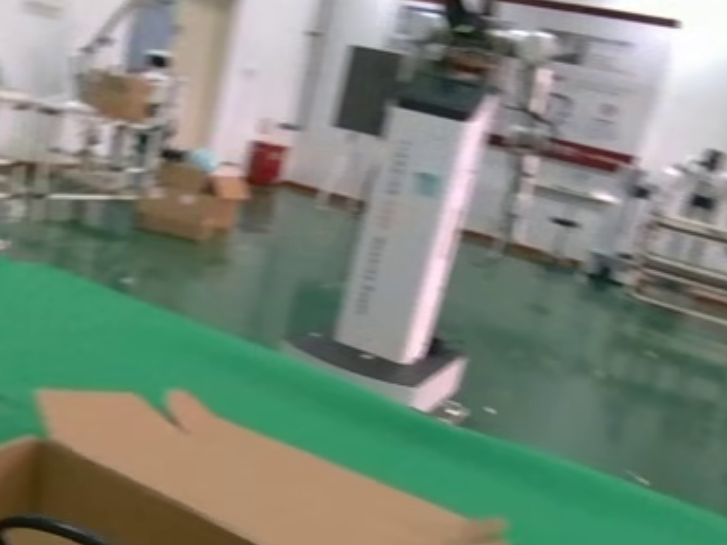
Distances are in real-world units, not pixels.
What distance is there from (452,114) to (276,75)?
508.9cm

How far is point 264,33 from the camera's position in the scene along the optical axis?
6.998 metres

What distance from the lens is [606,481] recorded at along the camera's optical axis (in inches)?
27.56

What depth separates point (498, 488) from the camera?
2.111 feet

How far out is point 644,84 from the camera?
650.0 cm

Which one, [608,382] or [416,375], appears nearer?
[416,375]

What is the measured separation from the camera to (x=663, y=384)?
13.429 ft

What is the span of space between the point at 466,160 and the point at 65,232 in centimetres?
307.9

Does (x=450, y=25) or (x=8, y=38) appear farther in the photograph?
(x=8, y=38)

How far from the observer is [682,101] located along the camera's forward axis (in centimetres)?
644.7

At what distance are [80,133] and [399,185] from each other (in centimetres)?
395.8

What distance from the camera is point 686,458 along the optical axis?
3132 millimetres

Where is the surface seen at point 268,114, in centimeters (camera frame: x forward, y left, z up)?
(721.2, 91.5, 149.4)

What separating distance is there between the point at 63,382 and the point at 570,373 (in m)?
3.545

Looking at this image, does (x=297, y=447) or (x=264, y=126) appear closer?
(x=297, y=447)

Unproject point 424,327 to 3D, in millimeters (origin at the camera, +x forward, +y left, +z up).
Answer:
(2663, -213, -199)

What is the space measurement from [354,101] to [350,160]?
636 millimetres

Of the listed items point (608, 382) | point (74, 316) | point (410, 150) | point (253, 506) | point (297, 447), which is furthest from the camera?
point (608, 382)

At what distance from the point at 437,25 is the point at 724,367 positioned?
10.702 ft

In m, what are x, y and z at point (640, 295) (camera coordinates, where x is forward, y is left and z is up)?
(6.215, -2.258, -0.196)

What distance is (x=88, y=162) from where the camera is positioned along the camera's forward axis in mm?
5574

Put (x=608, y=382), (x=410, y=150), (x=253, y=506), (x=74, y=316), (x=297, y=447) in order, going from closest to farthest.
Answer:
(x=253, y=506)
(x=297, y=447)
(x=74, y=316)
(x=410, y=150)
(x=608, y=382)

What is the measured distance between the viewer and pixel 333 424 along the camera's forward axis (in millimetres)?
704
